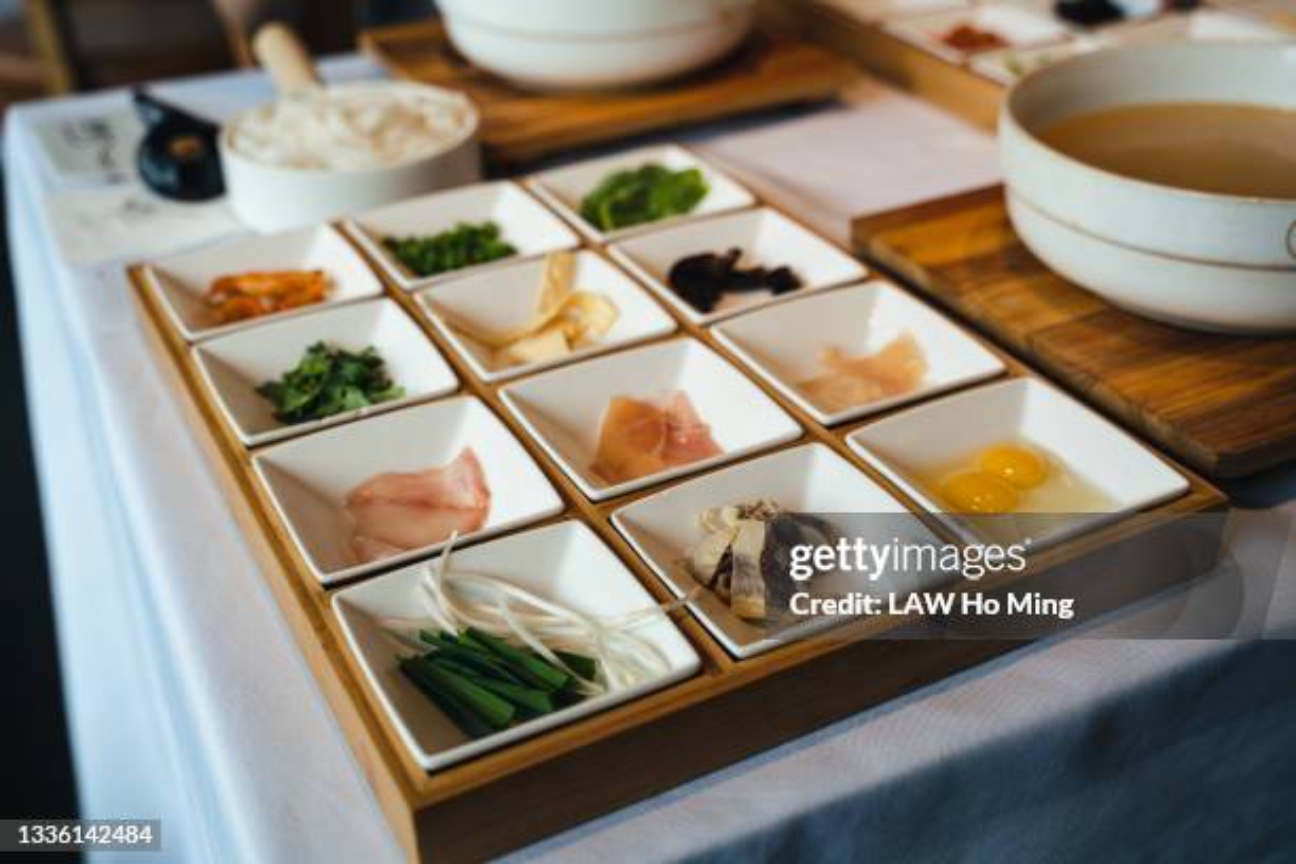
Prompt: Between the large white bowl at (346, 185) and the wooden tray at (610, 111), how far is it?
Response: 7.2 inches.

Prompt: Which one is deeper in the image, the square white dish at (536, 572) or the wooden tray at (610, 111)?
Response: The wooden tray.

Prompt: depth of the large white bowl at (346, 185)
Response: 38.1 inches.

Prompt: Is the spot at (1186, 117) nearer the camera than the spot at (608, 534) is?
Response: No.

Prompt: For this image, determine the depth of the spot at (142, 418).
Response: 33.4 inches.

